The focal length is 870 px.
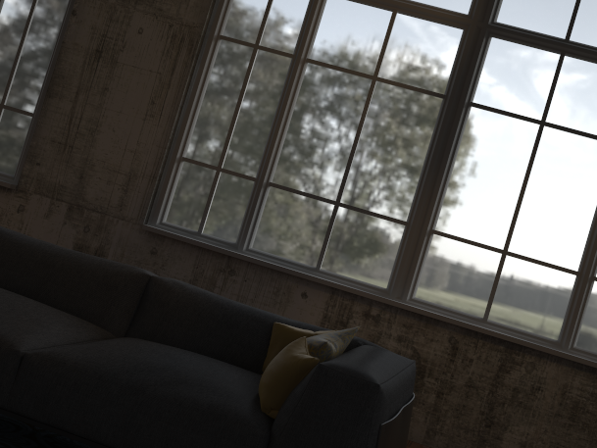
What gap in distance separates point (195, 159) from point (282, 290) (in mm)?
1298

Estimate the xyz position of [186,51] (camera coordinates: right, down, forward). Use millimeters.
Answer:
(-896, -1394, 7130)

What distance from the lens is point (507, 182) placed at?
6566 millimetres

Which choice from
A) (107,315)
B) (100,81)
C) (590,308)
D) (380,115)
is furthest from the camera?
(100,81)

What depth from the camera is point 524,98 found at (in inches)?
259

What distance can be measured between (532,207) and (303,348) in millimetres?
3465

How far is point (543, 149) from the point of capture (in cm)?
652

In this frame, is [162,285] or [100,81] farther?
[100,81]

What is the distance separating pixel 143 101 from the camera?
718 cm

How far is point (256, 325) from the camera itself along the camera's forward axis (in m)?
4.29

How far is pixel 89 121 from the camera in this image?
7266 mm

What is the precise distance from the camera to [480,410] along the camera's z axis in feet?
21.0

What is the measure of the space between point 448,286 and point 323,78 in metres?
1.93

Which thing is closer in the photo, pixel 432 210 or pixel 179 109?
pixel 432 210

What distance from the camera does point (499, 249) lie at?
653 centimetres

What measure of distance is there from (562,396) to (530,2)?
3026 millimetres

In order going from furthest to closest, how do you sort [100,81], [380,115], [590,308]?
[100,81] > [380,115] > [590,308]

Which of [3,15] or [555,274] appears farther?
[3,15]

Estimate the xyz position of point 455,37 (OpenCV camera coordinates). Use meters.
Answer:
(1.23, -1.46, 6.73)

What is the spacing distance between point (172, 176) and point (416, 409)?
267 cm

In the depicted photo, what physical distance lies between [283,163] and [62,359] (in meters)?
3.63

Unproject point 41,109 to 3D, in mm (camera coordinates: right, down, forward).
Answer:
(-2101, -944, 7367)

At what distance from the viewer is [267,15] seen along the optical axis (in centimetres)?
707
